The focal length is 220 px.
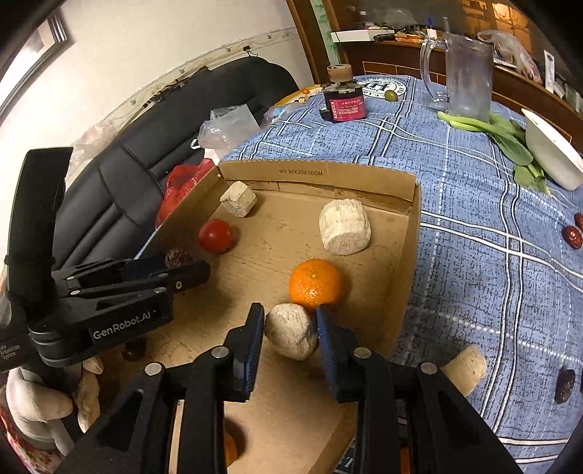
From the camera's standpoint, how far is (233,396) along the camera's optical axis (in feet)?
0.214

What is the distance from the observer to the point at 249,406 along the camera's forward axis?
114 millimetres

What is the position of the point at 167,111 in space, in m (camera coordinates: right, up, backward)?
(-0.527, 0.616, -0.733)

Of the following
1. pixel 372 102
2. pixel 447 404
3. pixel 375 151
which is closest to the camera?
pixel 447 404

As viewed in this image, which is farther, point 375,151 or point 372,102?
point 372,102

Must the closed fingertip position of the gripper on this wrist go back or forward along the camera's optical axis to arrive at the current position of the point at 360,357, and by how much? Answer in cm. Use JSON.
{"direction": "back", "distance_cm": 5.6}

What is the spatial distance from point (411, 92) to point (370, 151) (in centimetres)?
26.0

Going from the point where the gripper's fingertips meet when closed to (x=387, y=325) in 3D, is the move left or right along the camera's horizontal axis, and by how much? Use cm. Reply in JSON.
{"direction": "right", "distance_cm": 5.5}

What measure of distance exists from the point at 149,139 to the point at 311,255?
949 mm

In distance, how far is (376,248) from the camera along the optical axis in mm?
154

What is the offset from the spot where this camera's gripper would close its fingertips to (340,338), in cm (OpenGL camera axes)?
(2.1, 0.0, 4.2)

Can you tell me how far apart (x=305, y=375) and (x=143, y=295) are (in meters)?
0.101

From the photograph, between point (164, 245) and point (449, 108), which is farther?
point (449, 108)

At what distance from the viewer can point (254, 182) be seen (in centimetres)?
22.2

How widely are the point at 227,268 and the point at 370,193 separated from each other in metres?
0.131

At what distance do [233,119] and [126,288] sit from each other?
645 millimetres

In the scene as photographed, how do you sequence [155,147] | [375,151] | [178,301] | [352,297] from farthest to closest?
[155,147], [375,151], [178,301], [352,297]

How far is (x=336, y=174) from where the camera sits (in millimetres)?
169

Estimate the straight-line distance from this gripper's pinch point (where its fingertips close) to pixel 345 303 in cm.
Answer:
3.7

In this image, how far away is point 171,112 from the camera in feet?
2.428

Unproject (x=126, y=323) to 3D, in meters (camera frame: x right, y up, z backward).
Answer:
(-0.073, -0.033, -0.079)

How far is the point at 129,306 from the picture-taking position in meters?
0.081

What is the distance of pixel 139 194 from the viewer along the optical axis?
760 millimetres

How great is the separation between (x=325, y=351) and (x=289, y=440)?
0.070 meters

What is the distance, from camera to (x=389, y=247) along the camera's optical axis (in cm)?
15.1

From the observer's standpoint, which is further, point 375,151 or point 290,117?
point 290,117

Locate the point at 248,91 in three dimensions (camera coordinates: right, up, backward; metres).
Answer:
(-0.190, 0.767, -0.863)
